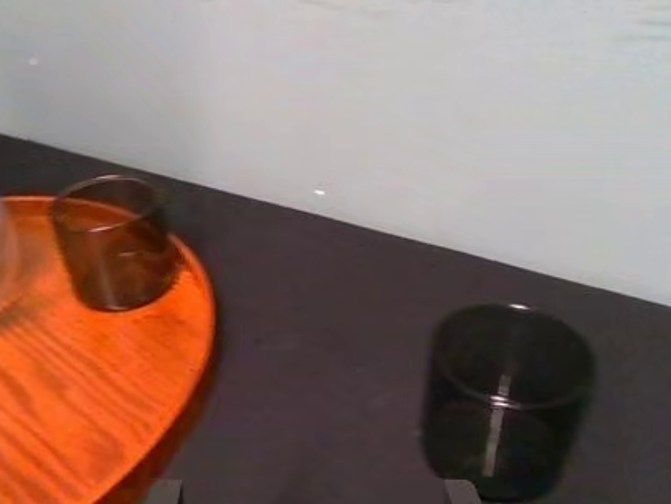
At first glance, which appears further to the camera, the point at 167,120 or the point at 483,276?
the point at 167,120

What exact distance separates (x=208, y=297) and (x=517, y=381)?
7.01 inches

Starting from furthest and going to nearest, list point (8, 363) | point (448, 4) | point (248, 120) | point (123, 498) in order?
point (248, 120) → point (448, 4) → point (8, 363) → point (123, 498)

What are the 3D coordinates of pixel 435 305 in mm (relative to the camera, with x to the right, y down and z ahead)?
(59, 33, 387)

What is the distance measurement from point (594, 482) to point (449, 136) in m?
0.230

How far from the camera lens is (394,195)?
460 mm

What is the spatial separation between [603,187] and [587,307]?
0.234 feet

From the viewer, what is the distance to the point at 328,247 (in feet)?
1.463

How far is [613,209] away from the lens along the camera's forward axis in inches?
15.51

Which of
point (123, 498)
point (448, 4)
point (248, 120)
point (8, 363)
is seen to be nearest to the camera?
point (123, 498)

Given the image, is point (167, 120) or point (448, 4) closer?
point (448, 4)

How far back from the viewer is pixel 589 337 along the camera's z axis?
36.2 centimetres

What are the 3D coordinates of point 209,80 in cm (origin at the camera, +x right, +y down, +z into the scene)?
(-9.6, -13.0, 49.2)

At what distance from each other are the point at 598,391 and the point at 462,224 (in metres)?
0.155

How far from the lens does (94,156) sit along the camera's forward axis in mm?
599

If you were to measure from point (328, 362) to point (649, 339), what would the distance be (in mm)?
179

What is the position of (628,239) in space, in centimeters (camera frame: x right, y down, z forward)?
(17.6, -0.7, 39.8)

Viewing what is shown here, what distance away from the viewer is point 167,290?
0.393 m

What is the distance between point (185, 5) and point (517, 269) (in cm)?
30.0

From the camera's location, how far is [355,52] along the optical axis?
16.81 inches

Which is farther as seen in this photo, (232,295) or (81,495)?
(232,295)

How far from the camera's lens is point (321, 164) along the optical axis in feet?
1.569

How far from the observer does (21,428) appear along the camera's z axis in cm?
30.0
